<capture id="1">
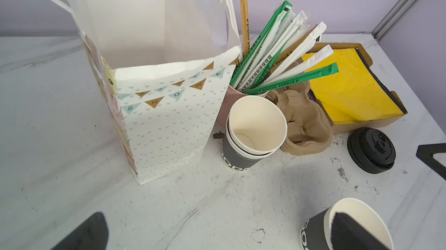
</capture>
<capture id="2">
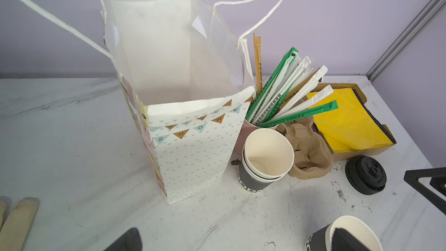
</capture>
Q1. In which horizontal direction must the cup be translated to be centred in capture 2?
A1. left

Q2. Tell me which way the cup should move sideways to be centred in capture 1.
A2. left

